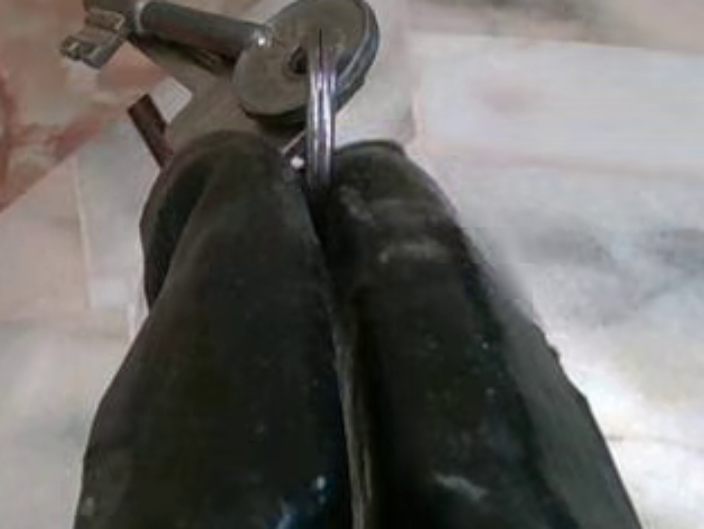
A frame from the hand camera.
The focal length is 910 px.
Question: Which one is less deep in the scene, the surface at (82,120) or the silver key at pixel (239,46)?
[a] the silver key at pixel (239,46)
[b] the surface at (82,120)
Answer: a

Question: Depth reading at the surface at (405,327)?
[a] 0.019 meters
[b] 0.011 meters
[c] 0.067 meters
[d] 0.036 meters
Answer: c

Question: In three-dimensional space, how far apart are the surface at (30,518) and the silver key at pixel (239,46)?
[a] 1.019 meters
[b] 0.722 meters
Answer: b

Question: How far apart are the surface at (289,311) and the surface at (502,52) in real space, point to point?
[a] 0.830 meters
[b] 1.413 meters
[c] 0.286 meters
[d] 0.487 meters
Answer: a

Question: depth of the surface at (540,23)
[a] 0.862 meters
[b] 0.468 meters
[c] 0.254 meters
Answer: a

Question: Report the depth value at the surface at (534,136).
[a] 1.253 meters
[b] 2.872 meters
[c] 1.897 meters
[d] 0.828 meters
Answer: d

